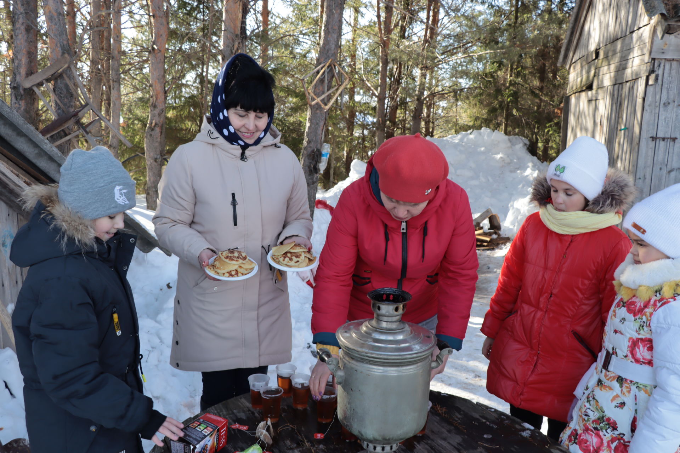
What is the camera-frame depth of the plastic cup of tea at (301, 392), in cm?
197.9
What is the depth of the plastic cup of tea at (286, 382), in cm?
208.4
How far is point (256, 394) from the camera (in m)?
1.971
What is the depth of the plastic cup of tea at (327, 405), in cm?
188.9
